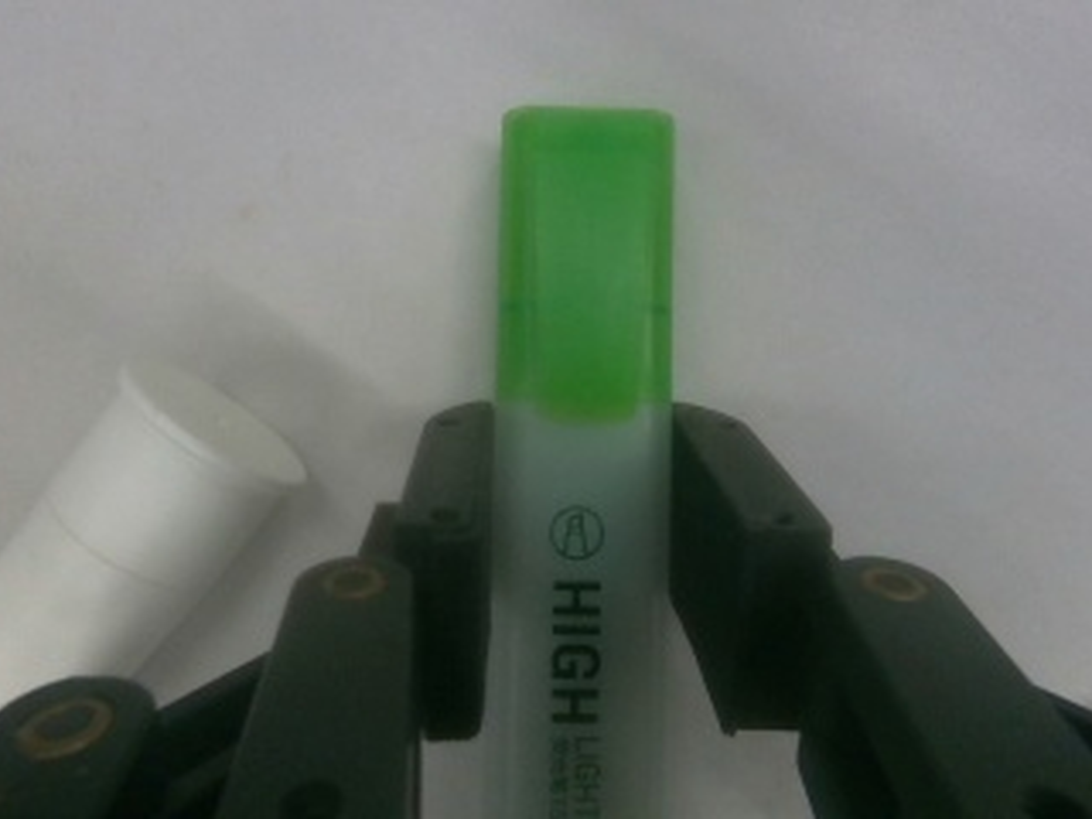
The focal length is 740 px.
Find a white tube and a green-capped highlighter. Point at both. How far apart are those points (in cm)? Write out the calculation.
White tube: pixel (179, 472), depth ~ 8.8 cm
Green-capped highlighter: pixel (585, 383), depth ~ 8.0 cm
Difference in the image plane ~ 4.8 cm
Depth difference = 8.8 - 8.0 = 0.8 cm
Distance = sqrt(difference in the image plane**2 + depth difference**2) = sqrt(4.8**2 + 0.8**2) = 4.9 cm
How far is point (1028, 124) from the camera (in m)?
0.112
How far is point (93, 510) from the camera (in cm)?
8.8
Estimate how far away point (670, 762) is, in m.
0.112
